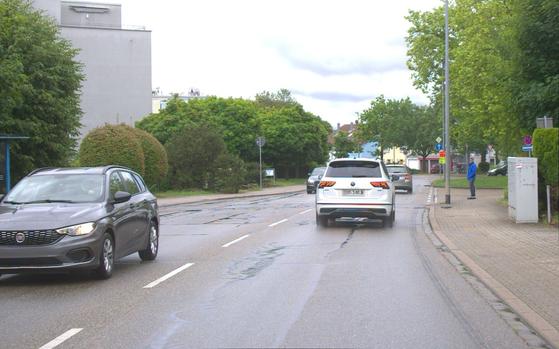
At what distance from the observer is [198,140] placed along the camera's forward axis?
168 feet

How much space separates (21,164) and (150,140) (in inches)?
512

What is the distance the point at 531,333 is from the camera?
29.5 ft

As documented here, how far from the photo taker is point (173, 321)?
9442 mm

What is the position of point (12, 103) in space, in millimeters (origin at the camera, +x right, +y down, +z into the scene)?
(-7392, -1871, 27788)

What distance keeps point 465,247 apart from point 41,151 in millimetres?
19671

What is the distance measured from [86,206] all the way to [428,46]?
59325 mm

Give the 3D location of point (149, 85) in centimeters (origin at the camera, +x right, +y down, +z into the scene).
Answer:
(-914, -606, 7096)

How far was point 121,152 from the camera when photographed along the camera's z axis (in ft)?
146

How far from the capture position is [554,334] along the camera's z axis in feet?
28.8

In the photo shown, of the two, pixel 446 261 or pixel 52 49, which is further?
pixel 52 49

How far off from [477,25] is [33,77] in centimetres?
4135

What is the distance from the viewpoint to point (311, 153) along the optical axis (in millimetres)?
74516

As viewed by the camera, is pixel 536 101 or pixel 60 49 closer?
pixel 536 101

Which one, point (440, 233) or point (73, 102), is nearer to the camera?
point (440, 233)

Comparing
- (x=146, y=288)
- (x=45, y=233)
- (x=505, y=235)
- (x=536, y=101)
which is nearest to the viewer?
(x=146, y=288)

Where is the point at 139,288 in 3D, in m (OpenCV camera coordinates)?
(-1.66, 1.41, 12.01)

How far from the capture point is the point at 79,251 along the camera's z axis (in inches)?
503

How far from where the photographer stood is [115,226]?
43.5ft

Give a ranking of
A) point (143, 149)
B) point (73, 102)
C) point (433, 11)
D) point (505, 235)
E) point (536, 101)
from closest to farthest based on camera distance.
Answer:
point (505, 235), point (536, 101), point (73, 102), point (143, 149), point (433, 11)

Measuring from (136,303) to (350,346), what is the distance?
324cm

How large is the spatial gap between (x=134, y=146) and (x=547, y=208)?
2537cm

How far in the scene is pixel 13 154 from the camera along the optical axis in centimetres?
3210
